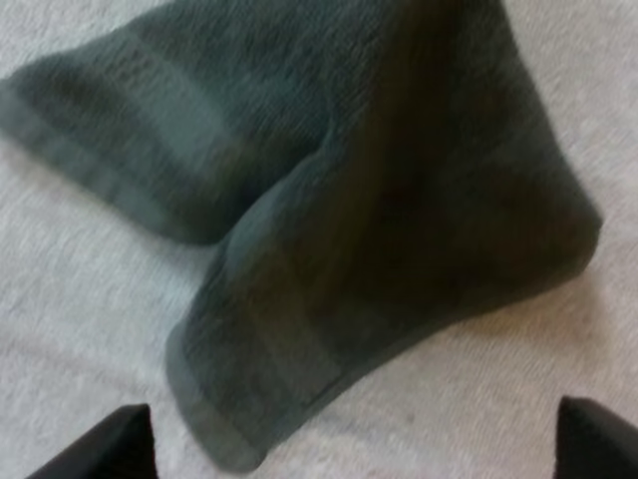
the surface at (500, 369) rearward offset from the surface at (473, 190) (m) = 0.051
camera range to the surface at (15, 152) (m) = 0.277
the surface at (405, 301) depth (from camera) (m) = 0.288
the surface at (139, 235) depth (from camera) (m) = 0.287
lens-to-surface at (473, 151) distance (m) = 0.264
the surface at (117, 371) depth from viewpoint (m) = 0.293
